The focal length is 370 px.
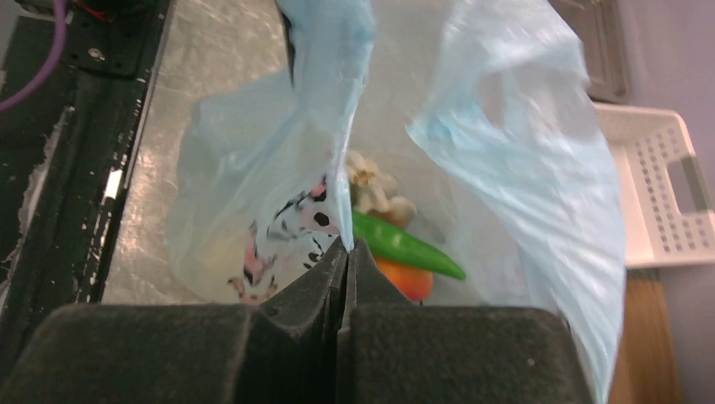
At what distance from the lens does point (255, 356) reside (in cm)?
3.5

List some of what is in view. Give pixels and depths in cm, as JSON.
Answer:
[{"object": "long green vegetable", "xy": [405, 246], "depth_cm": 33.7}, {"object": "orange fruit", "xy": [406, 279], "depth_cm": 34.1}]

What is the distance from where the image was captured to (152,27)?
0.412 m

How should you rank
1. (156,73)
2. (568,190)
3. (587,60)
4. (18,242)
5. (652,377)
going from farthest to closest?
(587,60), (652,377), (156,73), (18,242), (568,190)

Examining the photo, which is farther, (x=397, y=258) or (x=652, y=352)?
(x=652, y=352)

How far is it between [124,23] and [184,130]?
140 millimetres

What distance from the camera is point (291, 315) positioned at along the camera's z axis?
7.3 centimetres

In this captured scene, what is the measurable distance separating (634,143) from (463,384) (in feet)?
2.245

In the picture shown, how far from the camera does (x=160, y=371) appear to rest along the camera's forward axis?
3.0cm

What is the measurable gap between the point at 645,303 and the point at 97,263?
2.180 feet

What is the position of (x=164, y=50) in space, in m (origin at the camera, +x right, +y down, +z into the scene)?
(-0.228, -0.171, 0.414)

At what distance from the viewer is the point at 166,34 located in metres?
0.419

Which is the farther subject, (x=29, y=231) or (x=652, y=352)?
(x=652, y=352)

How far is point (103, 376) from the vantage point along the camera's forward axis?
30 mm

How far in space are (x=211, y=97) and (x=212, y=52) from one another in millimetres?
64

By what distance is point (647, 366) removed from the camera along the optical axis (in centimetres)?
47.2

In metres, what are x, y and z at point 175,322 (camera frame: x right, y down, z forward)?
(-0.017, 0.011, 0.032)

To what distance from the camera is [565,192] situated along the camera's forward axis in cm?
17.4
